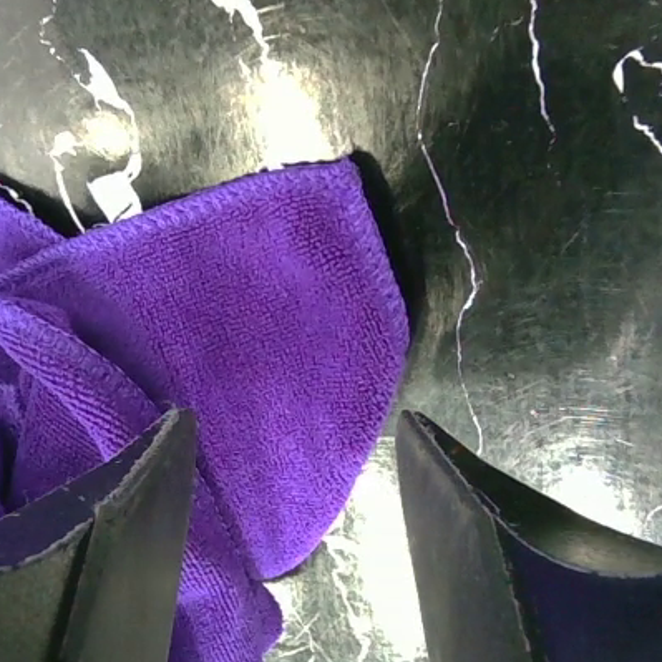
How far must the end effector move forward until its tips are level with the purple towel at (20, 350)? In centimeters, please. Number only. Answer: 1.3
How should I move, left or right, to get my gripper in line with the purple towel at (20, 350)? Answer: left
